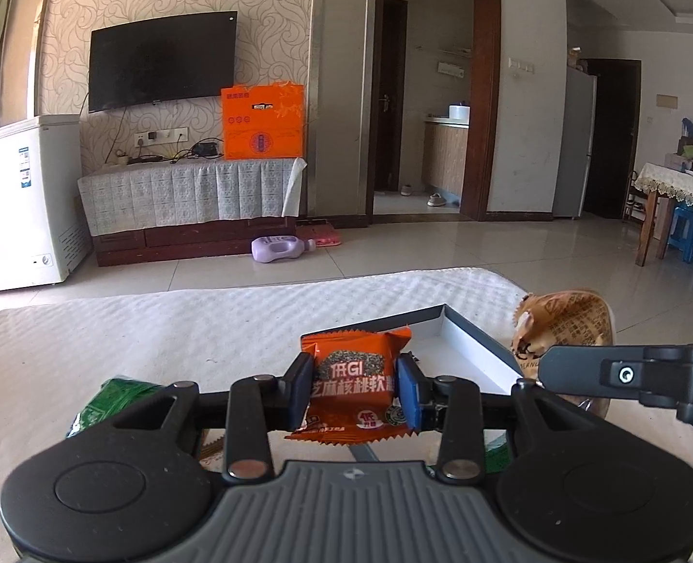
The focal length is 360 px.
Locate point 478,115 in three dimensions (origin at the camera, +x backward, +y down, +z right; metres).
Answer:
(-2.527, -1.318, 1.047)

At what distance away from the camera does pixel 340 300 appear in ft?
1.649

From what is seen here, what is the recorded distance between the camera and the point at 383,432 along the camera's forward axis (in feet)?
0.442

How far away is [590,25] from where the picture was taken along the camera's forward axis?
310.2 centimetres

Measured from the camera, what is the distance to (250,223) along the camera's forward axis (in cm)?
186.1

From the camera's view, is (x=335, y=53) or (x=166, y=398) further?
(x=335, y=53)

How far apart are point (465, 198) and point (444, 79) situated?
159.3cm

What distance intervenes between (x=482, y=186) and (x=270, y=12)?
6.671ft

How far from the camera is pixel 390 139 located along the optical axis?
3580mm

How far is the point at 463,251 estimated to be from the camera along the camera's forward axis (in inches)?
84.48

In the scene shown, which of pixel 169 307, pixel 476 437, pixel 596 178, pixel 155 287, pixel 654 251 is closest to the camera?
pixel 476 437

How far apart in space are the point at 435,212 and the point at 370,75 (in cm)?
131.8

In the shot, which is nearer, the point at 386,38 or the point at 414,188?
the point at 386,38

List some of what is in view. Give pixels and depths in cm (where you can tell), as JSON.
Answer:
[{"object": "purple bottle", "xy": [281, 250], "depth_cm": 182.0}, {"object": "green packet", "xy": [110, 402], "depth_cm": 19.9}, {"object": "shallow white-lined box", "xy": [473, 349], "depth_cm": 37.0}, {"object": "white freezer", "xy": [18, 206]}, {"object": "orange snack packet", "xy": [354, 388], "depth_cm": 14.3}, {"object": "TV cabinet", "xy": [187, 201], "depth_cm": 170.1}]

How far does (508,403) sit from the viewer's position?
93 mm

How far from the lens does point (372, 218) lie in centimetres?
251.5

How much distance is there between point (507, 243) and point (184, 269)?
2.055 metres

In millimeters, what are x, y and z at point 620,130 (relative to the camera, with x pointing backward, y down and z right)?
(-3183, -1838, 3341)
